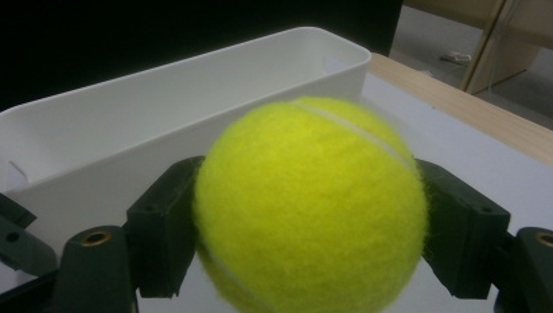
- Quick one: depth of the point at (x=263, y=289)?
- around 6.8 cm
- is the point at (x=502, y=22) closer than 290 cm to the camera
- yep
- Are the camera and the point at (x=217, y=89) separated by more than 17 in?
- nope
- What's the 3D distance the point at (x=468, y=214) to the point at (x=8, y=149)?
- around 26.6 cm
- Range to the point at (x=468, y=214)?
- around 6.7 cm
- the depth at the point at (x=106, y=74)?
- around 100.3 cm
